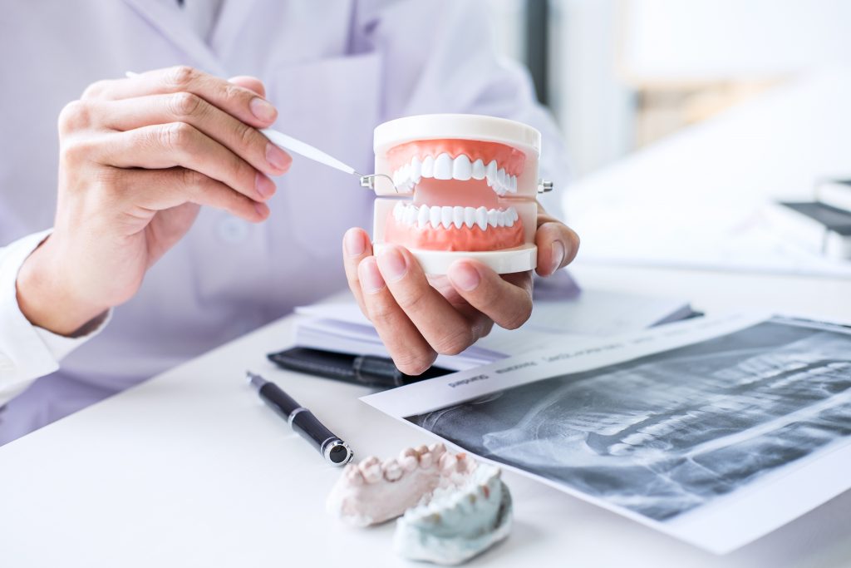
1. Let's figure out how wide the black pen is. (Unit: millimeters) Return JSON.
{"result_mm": 11}
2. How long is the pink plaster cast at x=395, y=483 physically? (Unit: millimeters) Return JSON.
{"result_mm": 61}
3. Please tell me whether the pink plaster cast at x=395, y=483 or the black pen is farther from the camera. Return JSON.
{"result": "black pen"}
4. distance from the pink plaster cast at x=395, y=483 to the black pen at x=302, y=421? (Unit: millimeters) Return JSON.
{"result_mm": 89}
